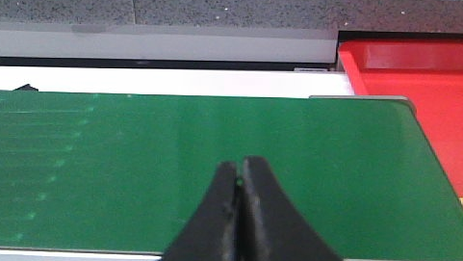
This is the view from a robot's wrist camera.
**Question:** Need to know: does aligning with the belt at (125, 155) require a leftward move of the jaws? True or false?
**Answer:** True

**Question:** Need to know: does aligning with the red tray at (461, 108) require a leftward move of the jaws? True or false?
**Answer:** False

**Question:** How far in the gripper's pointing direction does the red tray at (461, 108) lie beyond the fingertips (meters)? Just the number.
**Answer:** 0.338

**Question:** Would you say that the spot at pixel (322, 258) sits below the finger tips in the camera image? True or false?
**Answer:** True

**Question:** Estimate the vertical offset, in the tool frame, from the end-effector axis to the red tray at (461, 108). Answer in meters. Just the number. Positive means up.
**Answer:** -0.136

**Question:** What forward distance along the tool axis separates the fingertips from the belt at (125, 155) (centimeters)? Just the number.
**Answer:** 16.1

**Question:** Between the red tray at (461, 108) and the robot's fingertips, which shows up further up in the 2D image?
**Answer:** The red tray at (461, 108)

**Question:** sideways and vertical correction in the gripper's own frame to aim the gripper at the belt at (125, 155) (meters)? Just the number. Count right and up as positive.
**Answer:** -0.074, -0.086

